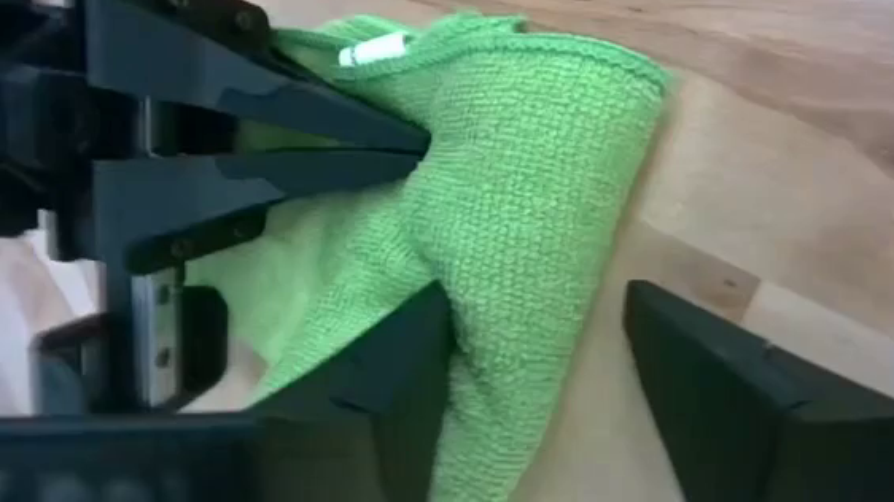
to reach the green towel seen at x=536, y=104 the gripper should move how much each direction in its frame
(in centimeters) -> 0.5 centimetres to the left, 4.1 centimetres up and 0.7 centimetres forward in the gripper frame.
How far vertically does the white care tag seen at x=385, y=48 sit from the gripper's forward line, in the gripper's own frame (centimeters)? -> About 4.9 centimetres up.
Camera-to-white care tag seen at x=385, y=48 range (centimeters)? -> I'd estimate 14.6 centimetres.
